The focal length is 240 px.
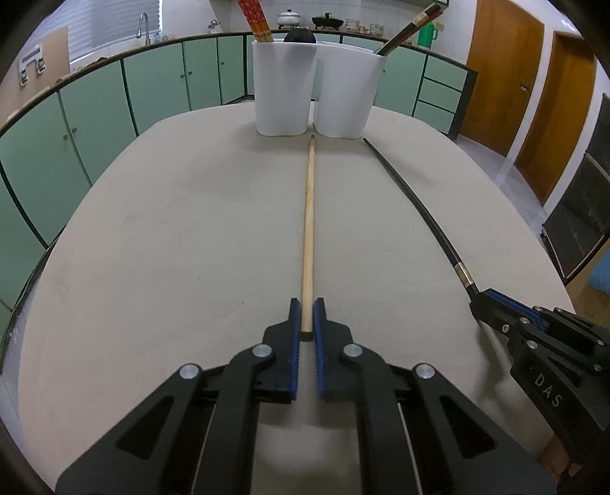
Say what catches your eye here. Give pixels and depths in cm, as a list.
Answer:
- pale wooden chopstick (308, 228): 16.3 cm
- black chopstick (429, 219): 18.0 cm
- beige table (171, 248): 14.7 cm

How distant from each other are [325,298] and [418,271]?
2.71 inches

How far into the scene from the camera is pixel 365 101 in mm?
233

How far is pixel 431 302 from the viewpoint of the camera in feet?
0.434

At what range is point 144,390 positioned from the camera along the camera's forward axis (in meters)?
0.086

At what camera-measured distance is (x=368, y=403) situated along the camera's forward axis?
5.2 centimetres

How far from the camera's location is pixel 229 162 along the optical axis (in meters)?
0.220

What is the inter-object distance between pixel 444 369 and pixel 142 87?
170.0 centimetres

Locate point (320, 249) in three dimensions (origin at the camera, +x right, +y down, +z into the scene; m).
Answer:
(0.009, 0.000, 0.154)

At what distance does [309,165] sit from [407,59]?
2.024 m

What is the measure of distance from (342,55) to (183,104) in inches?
66.05

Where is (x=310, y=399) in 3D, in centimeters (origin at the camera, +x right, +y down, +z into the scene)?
(0.2, 7.2, 9.6)

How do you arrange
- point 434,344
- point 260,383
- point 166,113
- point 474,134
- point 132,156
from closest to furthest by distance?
point 260,383, point 434,344, point 132,156, point 166,113, point 474,134

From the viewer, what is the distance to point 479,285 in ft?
0.463

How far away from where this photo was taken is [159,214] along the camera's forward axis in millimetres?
168

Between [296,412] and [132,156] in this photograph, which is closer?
[296,412]

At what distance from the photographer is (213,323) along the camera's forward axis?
0.383 feet

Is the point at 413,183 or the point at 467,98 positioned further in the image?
the point at 467,98
